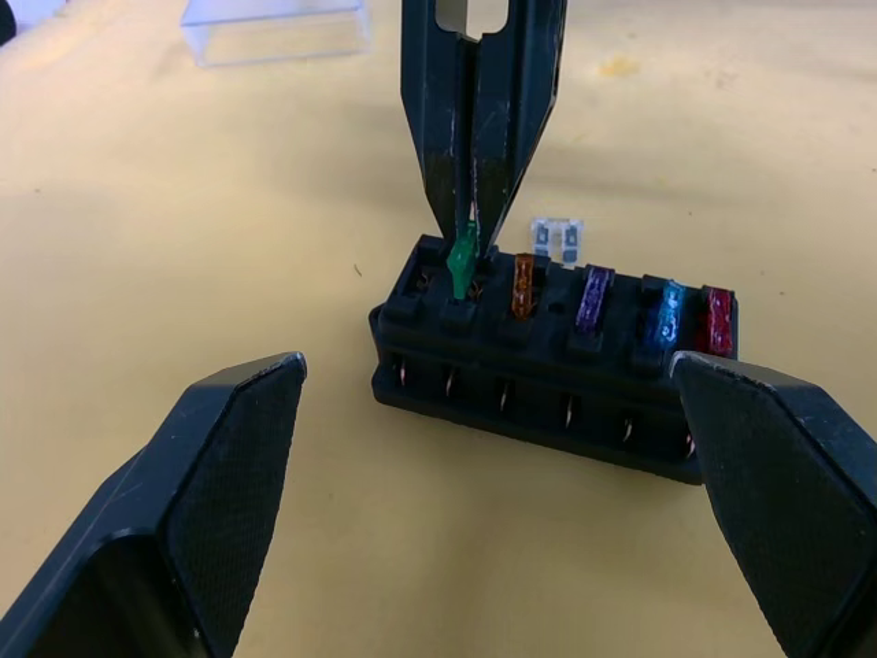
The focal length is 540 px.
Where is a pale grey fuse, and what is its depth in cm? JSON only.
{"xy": [558, 240], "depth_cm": 19.1}
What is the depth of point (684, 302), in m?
0.140
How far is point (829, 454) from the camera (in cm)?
6.3
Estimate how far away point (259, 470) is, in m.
0.077
